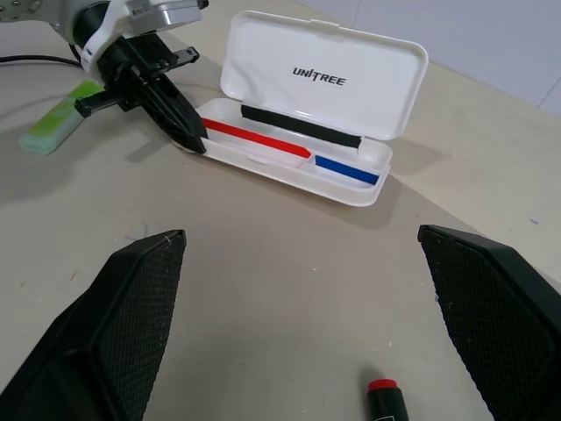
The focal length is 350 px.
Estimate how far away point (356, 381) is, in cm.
19.6
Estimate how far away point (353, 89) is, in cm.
32.9
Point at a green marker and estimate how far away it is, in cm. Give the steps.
Location: (49, 132)
Opposite edges: (53, 108), (73, 129)
Apparent size = √((73 - 53)² + (129 - 108)²) = 29 px
Physical size ≈ 2.5 cm
Distance from the camera = focal length · physical size / apparent size = 350 · 2.5 / 29 = 30.2 cm
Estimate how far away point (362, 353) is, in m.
0.21
